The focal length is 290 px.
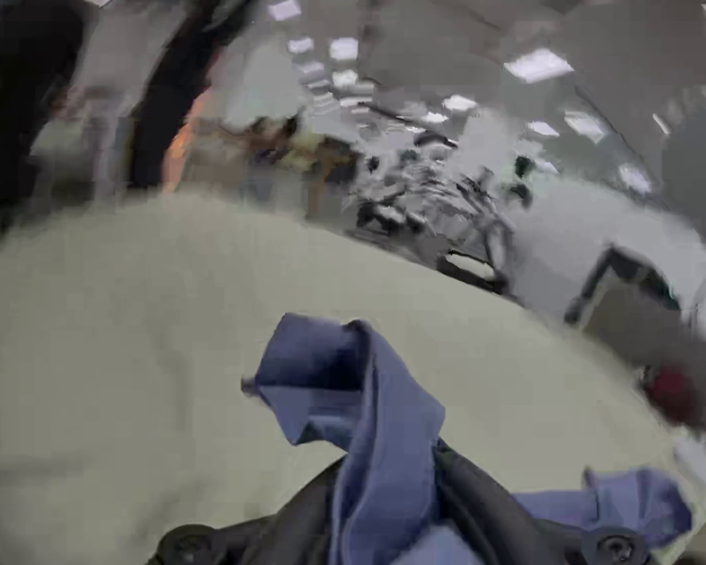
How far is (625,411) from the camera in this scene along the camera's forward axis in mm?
468

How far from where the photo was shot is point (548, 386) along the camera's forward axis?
49.3 cm

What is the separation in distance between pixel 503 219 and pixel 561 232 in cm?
109.9

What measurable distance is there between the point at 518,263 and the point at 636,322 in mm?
2611

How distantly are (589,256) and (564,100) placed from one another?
602.8cm

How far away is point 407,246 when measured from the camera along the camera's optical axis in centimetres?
382.7

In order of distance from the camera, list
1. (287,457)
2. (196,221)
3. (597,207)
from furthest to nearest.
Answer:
(597,207) > (196,221) > (287,457)

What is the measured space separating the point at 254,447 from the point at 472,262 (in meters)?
2.674

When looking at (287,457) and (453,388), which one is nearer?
(287,457)

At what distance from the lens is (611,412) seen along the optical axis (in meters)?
0.449

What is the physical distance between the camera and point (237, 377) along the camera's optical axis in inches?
11.57

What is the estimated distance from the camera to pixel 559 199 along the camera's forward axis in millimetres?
2774

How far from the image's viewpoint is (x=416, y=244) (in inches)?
165.50

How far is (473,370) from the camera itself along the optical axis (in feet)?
1.538

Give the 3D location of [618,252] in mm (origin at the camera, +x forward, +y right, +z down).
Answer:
(3112, 4077, -599)

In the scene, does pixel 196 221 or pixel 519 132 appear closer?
pixel 196 221

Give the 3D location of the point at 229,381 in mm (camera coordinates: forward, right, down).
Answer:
(285, -138, 104)

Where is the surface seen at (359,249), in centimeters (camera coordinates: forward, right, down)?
(96.5, 2.0, -11.2)

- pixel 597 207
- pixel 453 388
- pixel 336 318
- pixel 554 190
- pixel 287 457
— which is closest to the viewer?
pixel 287 457

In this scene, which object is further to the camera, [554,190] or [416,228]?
[416,228]

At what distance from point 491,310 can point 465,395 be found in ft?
1.904

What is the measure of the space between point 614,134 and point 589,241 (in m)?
6.430

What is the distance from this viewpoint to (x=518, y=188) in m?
2.201
